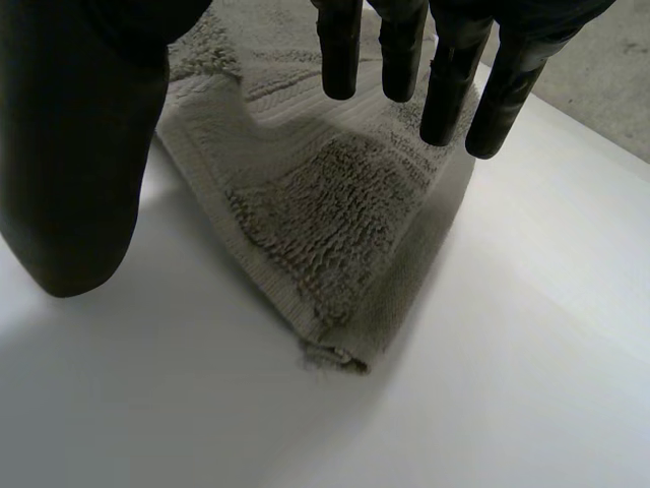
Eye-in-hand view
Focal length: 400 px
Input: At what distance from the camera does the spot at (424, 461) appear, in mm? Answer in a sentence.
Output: The range from the camera to the spot at (424, 461) is 161 millimetres.
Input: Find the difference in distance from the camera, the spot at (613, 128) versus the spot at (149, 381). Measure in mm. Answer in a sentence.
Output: The depth of the spot at (613, 128) minus the depth of the spot at (149, 381) comes out to 433 millimetres.
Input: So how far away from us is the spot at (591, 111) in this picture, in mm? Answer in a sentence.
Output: The z-distance from the camera to the spot at (591, 111) is 583 millimetres.
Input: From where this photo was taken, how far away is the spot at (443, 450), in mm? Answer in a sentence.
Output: The image puts the spot at (443, 450) at a depth of 166 millimetres.
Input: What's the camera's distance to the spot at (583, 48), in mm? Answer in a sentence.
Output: The scene depth at the spot at (583, 48) is 556 millimetres.
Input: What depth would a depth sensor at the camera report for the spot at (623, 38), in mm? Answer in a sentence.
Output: The z-distance from the camera to the spot at (623, 38) is 532 millimetres.
